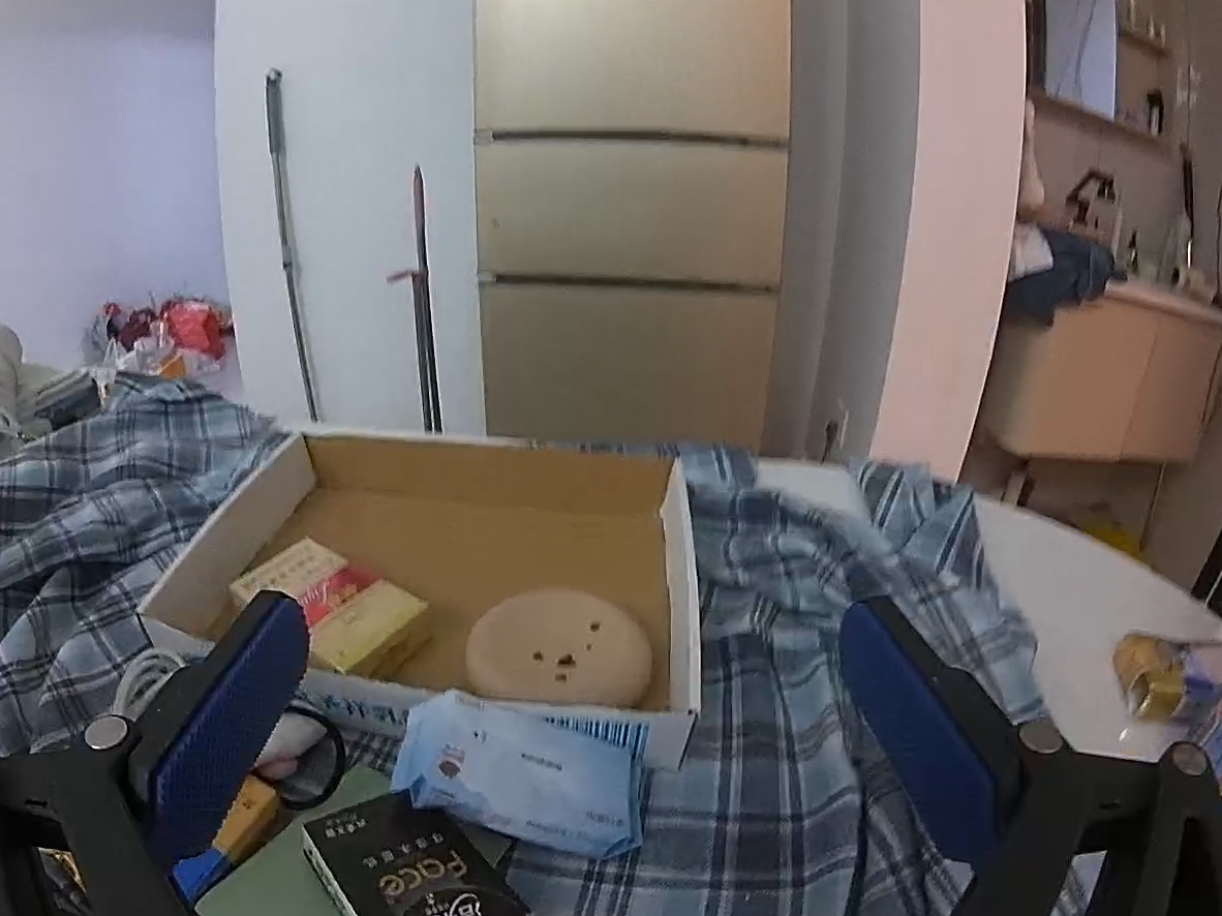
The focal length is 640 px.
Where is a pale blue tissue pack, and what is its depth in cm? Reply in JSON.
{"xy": [520, 769], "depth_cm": 18.4}
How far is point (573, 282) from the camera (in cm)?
105.9
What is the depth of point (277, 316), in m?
1.72
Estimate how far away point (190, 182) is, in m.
2.82
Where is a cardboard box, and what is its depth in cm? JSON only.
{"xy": [680, 552], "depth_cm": 29.7}
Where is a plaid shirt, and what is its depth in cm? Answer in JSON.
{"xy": [778, 893], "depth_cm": 16.3}
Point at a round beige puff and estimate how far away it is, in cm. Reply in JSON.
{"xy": [561, 650], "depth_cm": 26.1}
